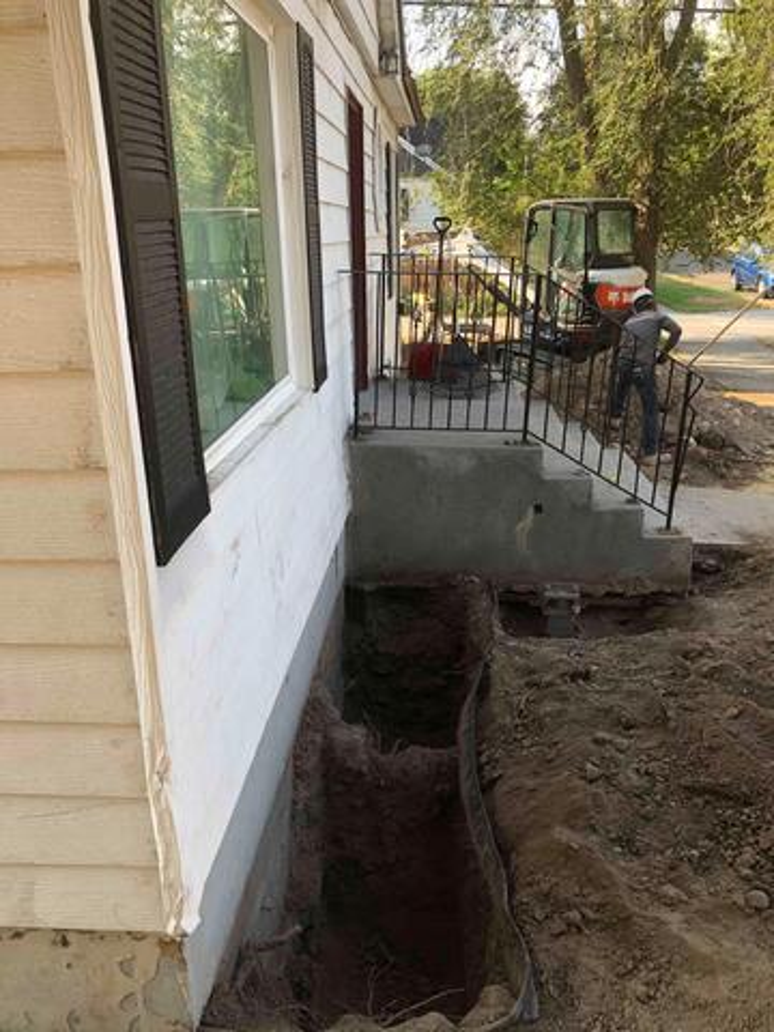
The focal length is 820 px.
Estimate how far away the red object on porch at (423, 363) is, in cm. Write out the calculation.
Endpoints: (424, 340), (424, 382)
Real span: about 37.5 cm
Apparent span = 382 - 340 = 42 px
Depth = focal length * real span / apparent span = 820 * 37.5 / 42 = 732.1 cm
